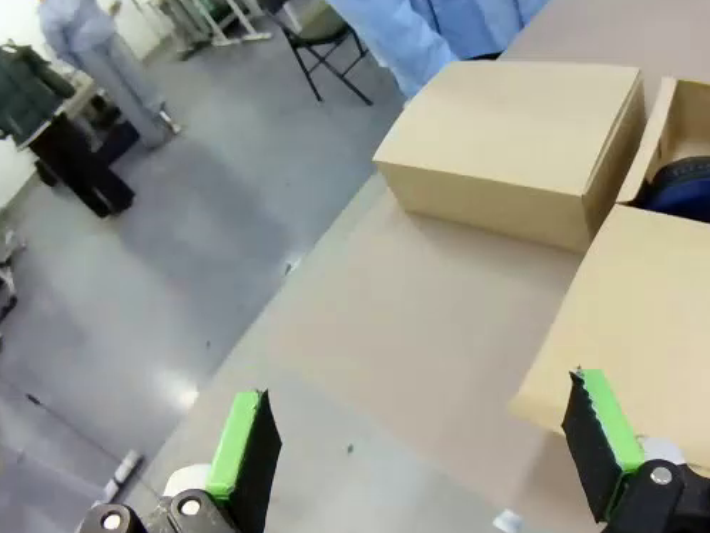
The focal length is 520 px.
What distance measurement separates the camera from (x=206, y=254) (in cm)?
216.6

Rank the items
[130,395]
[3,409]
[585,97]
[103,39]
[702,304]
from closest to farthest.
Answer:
[702,304]
[585,97]
[130,395]
[3,409]
[103,39]

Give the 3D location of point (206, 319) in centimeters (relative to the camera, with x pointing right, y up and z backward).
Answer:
(-57.0, -20.3, -191.8)

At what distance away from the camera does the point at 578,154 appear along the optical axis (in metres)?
0.415

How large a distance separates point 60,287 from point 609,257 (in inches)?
121.37

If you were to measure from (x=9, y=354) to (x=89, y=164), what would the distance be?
1.228 m

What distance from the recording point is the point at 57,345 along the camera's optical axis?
7.692 feet

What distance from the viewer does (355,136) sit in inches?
86.03

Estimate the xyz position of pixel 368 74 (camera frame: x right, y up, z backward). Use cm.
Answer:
(5.9, 96.1, -247.5)

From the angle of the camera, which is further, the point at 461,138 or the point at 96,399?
the point at 96,399

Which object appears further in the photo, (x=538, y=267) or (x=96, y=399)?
(x=96, y=399)

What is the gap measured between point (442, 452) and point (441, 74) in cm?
42.2

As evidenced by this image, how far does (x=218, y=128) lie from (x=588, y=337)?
2.896 m

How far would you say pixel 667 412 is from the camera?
236 millimetres

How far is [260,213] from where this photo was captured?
2.165 meters

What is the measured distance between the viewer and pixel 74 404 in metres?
1.986

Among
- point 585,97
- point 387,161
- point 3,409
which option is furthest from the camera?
point 3,409

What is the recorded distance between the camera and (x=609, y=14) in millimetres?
666

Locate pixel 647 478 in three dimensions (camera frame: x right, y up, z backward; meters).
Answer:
(0.057, -0.042, -0.084)

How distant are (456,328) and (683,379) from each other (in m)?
0.245

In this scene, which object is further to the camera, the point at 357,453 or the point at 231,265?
the point at 231,265

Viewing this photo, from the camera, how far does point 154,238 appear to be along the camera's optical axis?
2463 millimetres

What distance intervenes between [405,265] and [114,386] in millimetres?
1799
